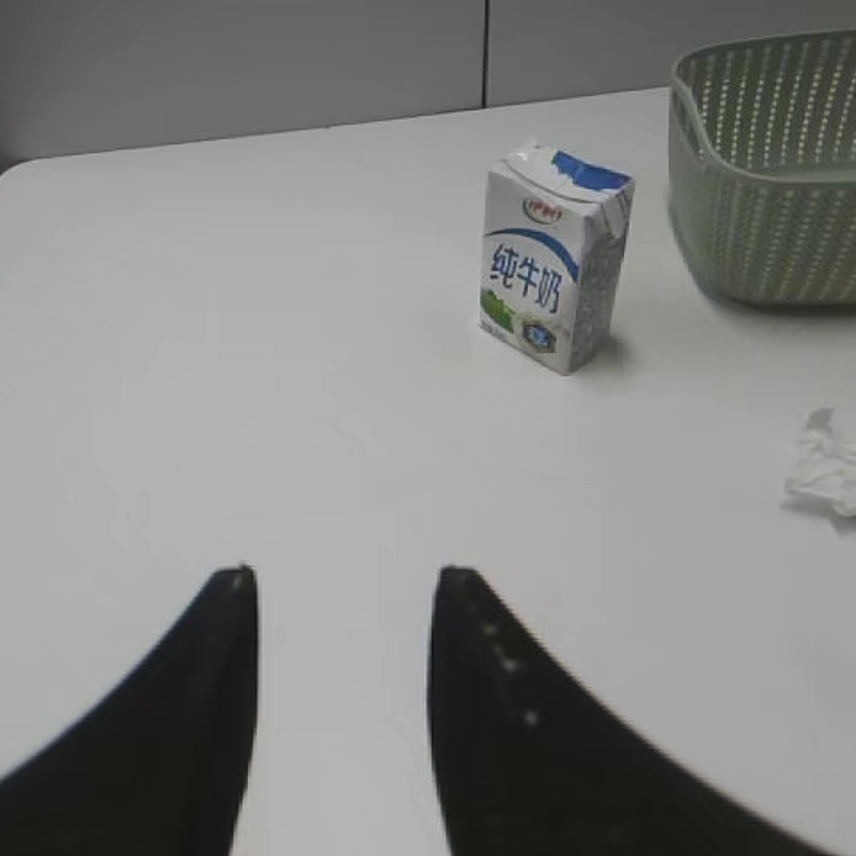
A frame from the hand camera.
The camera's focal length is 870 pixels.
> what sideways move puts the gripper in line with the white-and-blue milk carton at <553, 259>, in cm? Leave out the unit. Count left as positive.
-10.6
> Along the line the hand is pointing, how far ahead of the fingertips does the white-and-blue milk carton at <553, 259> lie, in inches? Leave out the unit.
12.7
